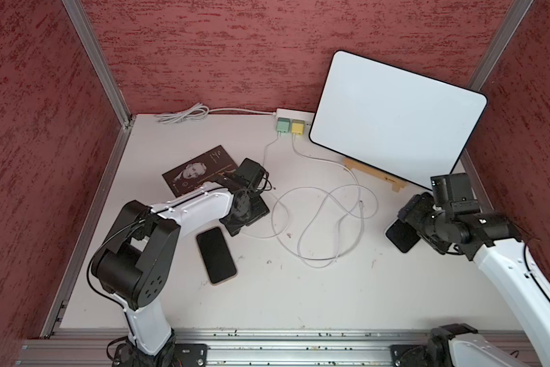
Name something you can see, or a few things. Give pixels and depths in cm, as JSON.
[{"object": "dark portrait book", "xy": [216, 162], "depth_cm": 108.9}, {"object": "aluminium mounting rail", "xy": [106, 358], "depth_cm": 74.2}, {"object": "white power strip cord", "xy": [196, 112], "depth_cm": 122.0}, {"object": "green charger plug", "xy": [283, 124], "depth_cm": 118.2}, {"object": "wooden tablet stand", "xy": [398, 183], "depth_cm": 101.1}]
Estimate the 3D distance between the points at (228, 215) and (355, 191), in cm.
48.9
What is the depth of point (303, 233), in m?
0.948
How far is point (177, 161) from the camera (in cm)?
110.0
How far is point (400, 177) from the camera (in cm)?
101.3
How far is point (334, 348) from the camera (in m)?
0.785
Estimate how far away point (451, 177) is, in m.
0.612
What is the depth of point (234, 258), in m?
0.899
